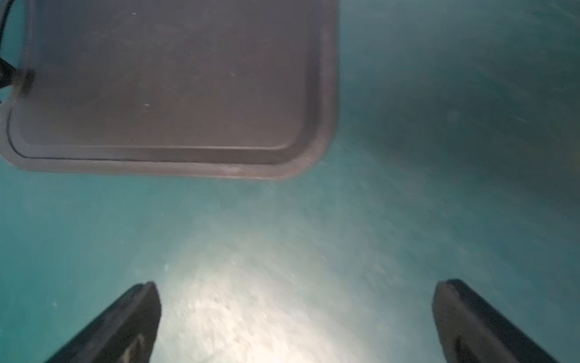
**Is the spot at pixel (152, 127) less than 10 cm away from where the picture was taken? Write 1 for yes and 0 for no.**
0

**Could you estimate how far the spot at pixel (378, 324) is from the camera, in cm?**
19.8

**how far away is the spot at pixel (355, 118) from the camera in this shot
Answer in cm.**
20.4

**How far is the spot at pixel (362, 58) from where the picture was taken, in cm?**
20.4

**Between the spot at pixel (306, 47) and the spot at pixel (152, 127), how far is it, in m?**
0.132

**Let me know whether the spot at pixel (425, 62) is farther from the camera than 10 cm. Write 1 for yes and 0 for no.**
1

